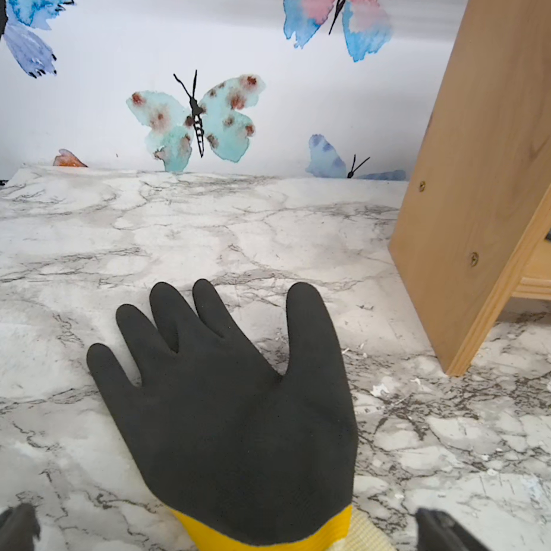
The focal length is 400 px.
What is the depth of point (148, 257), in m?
0.347
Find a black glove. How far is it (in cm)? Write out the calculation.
Location: (242, 439)
Edges: (195, 312), (302, 538)
Size in pixels = √((302 - 195)² + (538 - 312)²) = 250 px
Actual size ≈ 14.0 cm
Depth = focal length · actual size / size in pixels = 400 · 14.0 / 250 = 22.4 cm
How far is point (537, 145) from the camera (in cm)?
19.7
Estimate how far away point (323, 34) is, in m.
0.416
